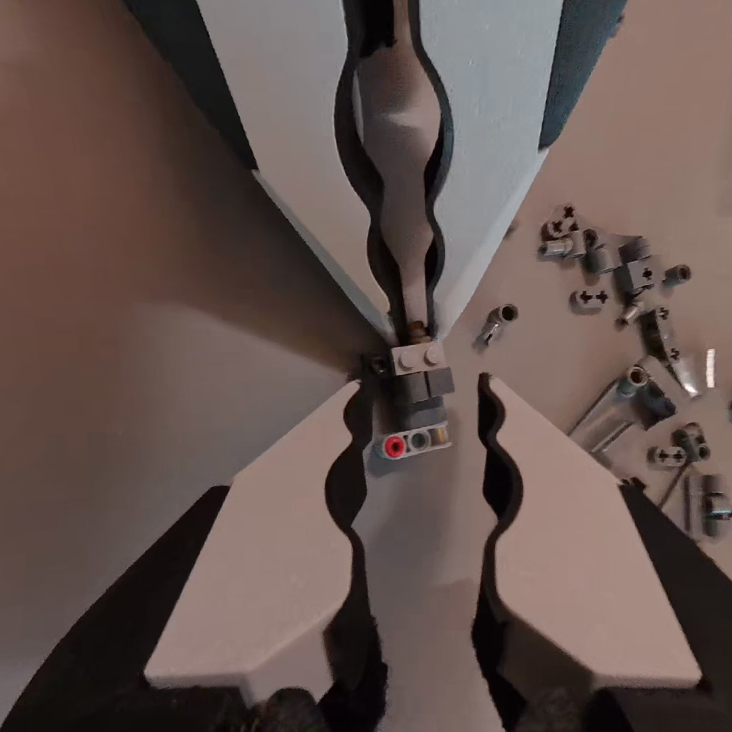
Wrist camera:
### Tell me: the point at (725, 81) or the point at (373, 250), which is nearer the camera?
The point at (373, 250)

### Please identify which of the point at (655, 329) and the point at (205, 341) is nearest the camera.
The point at (205, 341)

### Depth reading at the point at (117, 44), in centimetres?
About 15.6 centimeters

